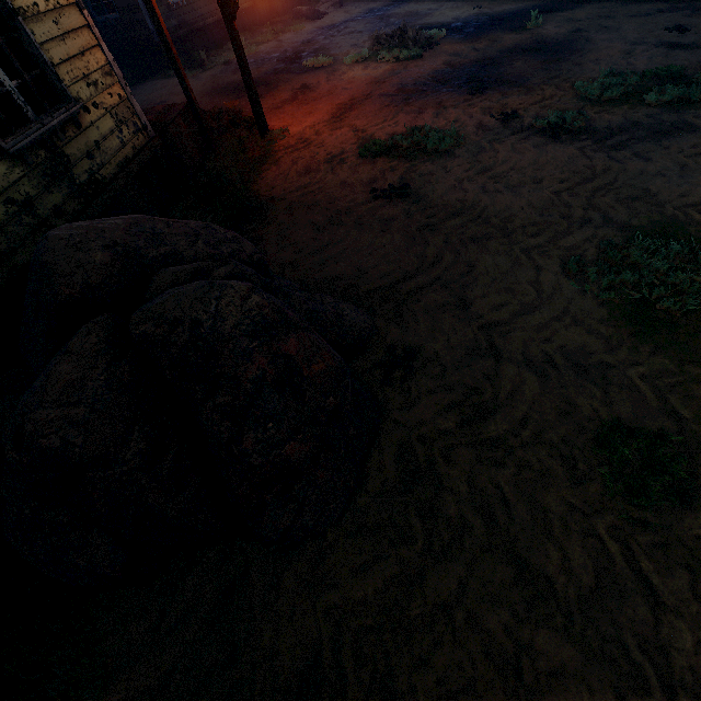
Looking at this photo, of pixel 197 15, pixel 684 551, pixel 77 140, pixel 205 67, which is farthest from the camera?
pixel 197 15

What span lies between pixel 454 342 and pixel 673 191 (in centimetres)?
382

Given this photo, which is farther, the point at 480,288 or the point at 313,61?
the point at 313,61

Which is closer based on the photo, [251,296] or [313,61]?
[251,296]

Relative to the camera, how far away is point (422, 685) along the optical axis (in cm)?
206

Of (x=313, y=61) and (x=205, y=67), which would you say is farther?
(x=205, y=67)

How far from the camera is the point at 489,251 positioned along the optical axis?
14.4 ft

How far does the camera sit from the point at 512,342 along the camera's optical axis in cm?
347

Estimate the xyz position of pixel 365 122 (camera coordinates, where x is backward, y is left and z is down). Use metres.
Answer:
(-7.70, -0.32, -5.01)

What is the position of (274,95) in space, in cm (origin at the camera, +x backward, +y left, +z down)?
(-1009, 219, -733)

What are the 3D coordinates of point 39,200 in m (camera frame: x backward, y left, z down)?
(-4.04, 3.58, -1.72)

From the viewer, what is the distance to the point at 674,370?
303 centimetres

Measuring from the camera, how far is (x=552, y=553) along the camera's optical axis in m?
2.34

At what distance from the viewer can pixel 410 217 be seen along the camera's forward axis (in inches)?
203

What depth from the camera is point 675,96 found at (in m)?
6.01

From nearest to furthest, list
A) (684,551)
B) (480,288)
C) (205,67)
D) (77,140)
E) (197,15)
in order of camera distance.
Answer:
(684,551) → (480,288) → (77,140) → (205,67) → (197,15)

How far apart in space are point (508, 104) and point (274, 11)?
19.1 metres

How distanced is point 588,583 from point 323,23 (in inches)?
846

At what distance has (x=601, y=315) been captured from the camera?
3506mm

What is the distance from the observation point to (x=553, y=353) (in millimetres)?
3299

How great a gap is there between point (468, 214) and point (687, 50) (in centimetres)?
710

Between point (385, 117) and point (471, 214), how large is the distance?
4354 mm

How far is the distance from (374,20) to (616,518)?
63.1ft
